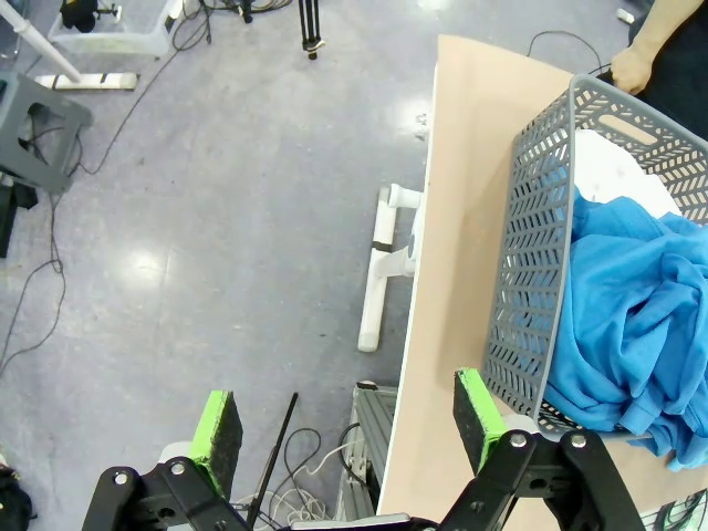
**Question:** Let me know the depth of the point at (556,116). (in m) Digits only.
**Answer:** 0.300

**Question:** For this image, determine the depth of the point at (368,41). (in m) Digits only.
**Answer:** 1.284

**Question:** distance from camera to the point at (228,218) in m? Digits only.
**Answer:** 1.231

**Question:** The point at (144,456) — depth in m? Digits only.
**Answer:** 1.186

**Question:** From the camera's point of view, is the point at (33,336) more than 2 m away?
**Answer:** no

